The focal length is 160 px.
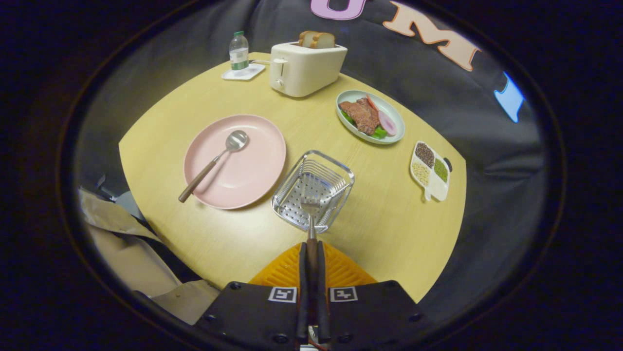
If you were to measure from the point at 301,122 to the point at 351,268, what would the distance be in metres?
0.344

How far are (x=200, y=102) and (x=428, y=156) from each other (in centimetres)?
67.9

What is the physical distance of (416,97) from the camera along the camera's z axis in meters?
0.449

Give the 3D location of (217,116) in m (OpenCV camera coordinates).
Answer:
(-0.244, -0.187, 0.314)

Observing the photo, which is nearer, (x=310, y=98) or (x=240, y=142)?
(x=240, y=142)

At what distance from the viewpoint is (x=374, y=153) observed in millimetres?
349

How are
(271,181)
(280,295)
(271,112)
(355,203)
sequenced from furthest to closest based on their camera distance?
(271,112)
(355,203)
(271,181)
(280,295)

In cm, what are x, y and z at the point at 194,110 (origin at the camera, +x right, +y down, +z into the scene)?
(-34.3, -23.2, 30.8)

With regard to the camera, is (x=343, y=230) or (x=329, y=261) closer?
(x=329, y=261)

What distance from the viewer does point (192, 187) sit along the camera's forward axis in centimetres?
21.1

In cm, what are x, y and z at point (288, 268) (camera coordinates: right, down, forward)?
(-1.8, 6.7, 9.2)

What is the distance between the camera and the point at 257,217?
0.857ft

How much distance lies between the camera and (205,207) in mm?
248

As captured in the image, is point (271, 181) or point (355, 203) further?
point (355, 203)

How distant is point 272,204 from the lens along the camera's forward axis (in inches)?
10.15

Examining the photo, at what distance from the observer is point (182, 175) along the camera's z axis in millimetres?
255

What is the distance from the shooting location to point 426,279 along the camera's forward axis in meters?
0.257

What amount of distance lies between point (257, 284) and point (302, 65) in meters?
0.405

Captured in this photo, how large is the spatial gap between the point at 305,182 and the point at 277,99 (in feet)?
0.914

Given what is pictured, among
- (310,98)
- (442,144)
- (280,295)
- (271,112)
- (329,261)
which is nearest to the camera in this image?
(280,295)

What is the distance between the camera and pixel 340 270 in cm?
8.9

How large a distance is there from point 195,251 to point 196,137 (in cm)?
26.2

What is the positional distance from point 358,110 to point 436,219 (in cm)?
37.6
